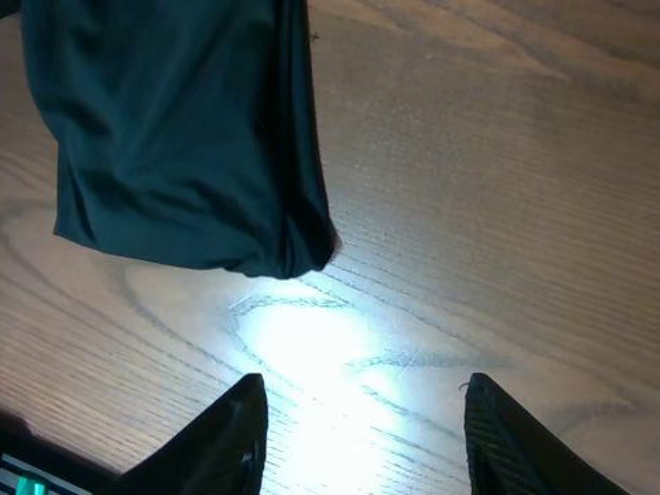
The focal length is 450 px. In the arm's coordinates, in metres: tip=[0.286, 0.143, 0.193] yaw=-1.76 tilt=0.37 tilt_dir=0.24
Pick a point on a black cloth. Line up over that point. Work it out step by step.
Black cloth: pixel (169, 81)
Where the gripper would land: (416, 269)
Offset right in the picture ≈ -0.171 m
Offset up in the picture ≈ 0.127 m
Picture right, in the arm's axes = (cos(yaw), sin(yaw)) = (cos(-1.76), sin(-1.76)) = (-0.188, -0.982)
Picture up, in the arm's axes = (-sin(yaw), cos(yaw)) = (0.982, -0.188)
Move = offset right * picture right + offset up * picture up = -0.171 * (-0.188, -0.982) + 0.127 * (0.982, -0.188) = (0.157, 0.144) m
Goal = tip + move = (0.286, 0.143) + (0.157, 0.144) = (0.443, 0.287) m
Distance to move = sqrt(0.157^2 + 0.144^2) = 0.213 m
Lined up before moving (within 0.02 m)? 0.213 >= 0.02, so no
